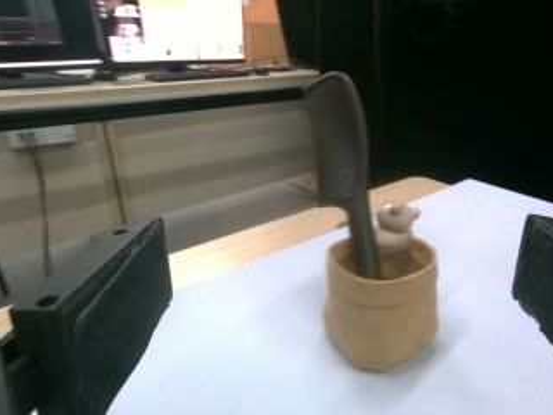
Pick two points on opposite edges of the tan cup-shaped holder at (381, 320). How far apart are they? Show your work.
Actual size ≈ 7.7 cm
Edges: (325, 306), (435, 304)
Size in the image = √((435 − 325)² + (306 − 304)²) = 110 px
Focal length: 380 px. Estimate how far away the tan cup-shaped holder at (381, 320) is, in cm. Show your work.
Depth = focal length × actual size ÷ size in the image = 380 × 7.7 ÷ 110 = 26.6 cm
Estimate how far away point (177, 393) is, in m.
0.245
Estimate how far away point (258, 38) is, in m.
1.999
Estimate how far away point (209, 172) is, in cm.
155.2
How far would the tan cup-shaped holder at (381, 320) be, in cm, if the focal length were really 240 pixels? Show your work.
Depth = focal length × actual size ÷ size in the image = 240 × 7.7 ÷ 110 = 16.8 cm
